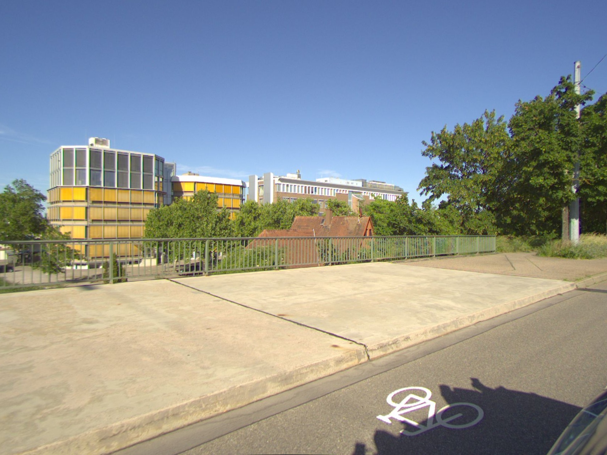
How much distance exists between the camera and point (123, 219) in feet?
245

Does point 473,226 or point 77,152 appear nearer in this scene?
point 473,226

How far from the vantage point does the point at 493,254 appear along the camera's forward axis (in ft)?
60.6

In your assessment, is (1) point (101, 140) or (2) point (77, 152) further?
(1) point (101, 140)

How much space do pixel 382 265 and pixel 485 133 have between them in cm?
2220

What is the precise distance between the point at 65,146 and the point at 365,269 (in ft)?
252

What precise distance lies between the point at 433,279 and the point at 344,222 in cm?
3060

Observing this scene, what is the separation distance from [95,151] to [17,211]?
20233 mm

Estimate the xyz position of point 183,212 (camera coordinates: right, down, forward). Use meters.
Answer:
(-18.47, -2.21, 57.09)

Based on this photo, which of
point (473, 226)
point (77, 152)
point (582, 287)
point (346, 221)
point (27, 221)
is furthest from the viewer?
point (27, 221)

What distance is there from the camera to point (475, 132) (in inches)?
1081

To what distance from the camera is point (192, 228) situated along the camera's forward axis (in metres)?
60.0

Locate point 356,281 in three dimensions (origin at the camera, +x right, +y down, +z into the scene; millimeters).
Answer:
(1279, 1257, 9084)

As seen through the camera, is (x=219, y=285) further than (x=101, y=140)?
No

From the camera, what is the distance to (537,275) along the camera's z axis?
10922 mm

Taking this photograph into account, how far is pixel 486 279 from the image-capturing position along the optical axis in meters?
10.0

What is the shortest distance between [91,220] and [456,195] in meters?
66.8

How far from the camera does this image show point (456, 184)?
2906 centimetres

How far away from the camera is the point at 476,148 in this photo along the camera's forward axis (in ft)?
101

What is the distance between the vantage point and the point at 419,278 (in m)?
9.89

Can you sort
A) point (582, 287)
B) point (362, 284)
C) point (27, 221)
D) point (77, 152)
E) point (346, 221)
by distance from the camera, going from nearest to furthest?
point (362, 284) → point (582, 287) → point (346, 221) → point (77, 152) → point (27, 221)

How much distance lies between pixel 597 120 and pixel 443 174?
1104cm

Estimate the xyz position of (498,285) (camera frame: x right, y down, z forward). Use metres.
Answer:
(4.61, 1.32, 9.09)
